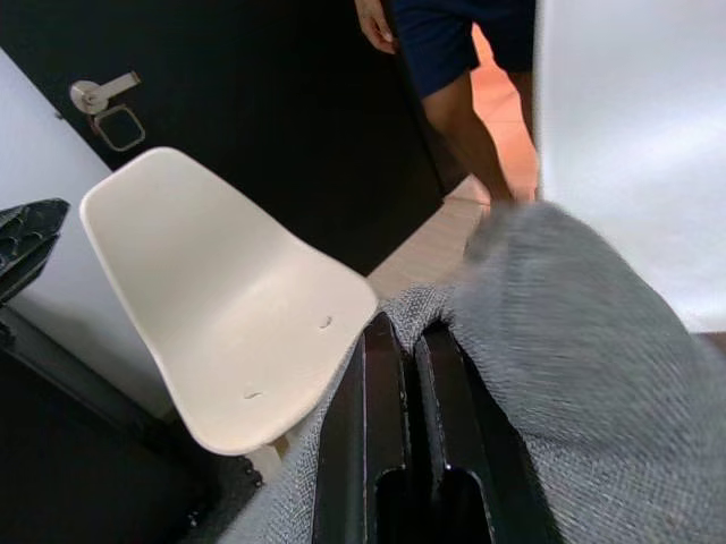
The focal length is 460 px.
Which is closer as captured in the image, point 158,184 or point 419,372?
point 419,372

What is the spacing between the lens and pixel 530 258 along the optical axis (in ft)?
0.304

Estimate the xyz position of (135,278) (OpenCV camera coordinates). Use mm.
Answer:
(-411, 23, 832)

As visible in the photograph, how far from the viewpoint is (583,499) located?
0.215ft

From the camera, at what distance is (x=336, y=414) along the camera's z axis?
74mm

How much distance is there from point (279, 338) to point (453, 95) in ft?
2.049

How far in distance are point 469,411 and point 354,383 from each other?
0.019 m

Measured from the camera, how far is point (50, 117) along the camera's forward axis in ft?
3.124

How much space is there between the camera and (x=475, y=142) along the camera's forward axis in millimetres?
1069

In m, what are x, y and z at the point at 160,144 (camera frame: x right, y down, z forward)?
(-0.445, -0.266, 1.010)

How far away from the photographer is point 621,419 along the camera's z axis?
0.067m

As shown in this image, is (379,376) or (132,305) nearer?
(379,376)

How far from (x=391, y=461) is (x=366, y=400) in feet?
0.037

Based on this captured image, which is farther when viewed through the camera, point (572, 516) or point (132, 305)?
point (132, 305)

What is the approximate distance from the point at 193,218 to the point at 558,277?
0.863 metres

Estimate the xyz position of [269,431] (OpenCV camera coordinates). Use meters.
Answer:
(-0.144, 0.255, 0.708)

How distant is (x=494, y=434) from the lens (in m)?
0.068

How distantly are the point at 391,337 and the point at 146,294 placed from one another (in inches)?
33.45

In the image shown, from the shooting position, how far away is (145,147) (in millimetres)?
996

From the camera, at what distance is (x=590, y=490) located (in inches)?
2.60

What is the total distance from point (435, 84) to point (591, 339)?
1.007m
